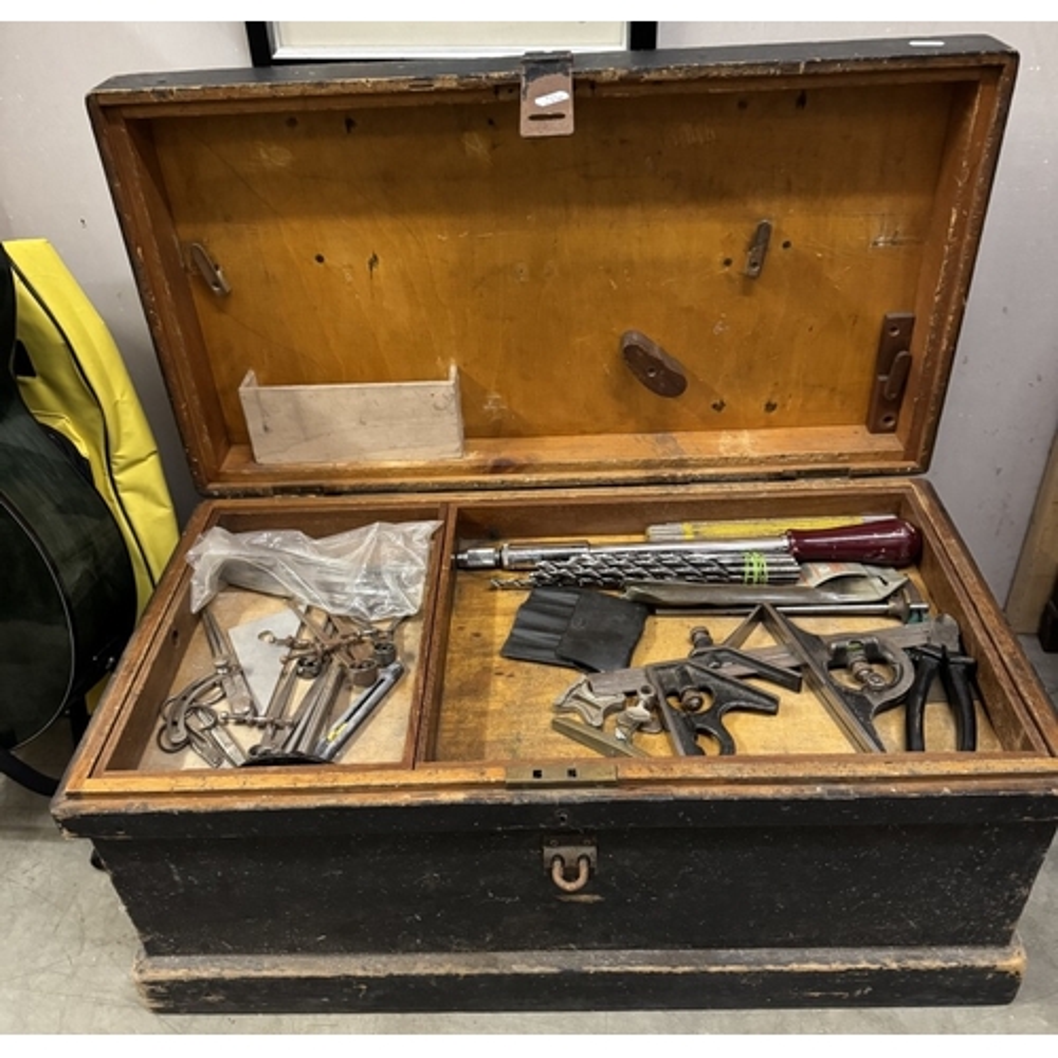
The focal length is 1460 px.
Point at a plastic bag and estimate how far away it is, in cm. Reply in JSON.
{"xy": [320, 568], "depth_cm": 123.0}
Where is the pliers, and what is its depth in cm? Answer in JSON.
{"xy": [953, 688], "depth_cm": 109.6}
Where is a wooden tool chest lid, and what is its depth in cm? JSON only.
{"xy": [559, 259], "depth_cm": 117.8}
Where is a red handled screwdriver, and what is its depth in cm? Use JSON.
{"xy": [790, 542], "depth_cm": 122.5}
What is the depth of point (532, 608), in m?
1.210
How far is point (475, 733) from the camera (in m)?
1.119
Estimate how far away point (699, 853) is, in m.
1.041
